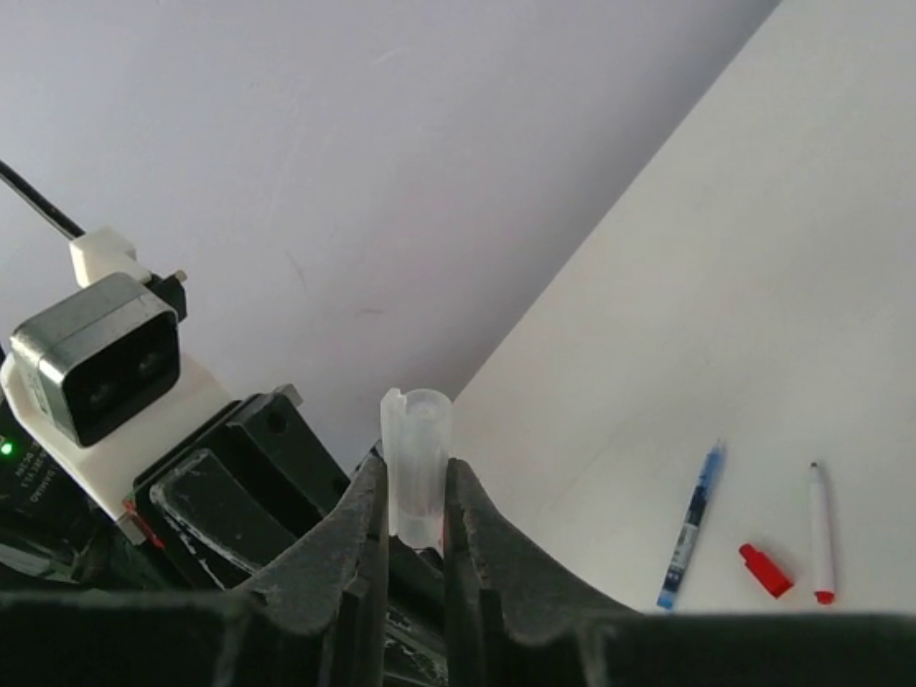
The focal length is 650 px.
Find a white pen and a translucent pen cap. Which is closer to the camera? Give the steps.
White pen: pixel (822, 560), depth: about 35.7 cm
Translucent pen cap: pixel (415, 419), depth: about 13.2 cm
Compare the depths: 13.2 < 35.7
Closer: translucent pen cap
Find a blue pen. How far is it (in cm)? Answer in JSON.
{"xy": [687, 539], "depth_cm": 42.6}
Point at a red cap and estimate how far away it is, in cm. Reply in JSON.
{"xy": [768, 572], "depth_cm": 37.4}
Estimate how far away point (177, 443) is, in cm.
22.2
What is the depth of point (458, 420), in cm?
70.1
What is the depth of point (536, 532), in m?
0.54
